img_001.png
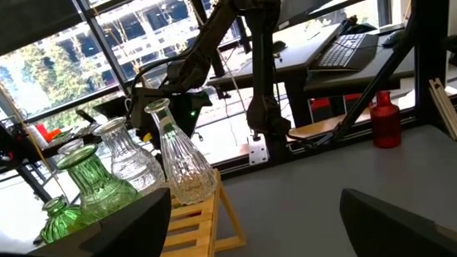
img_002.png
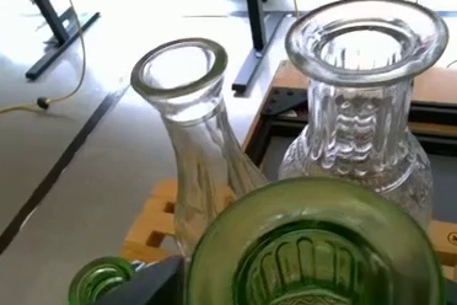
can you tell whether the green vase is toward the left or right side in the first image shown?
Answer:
Left
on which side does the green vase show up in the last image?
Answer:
Right
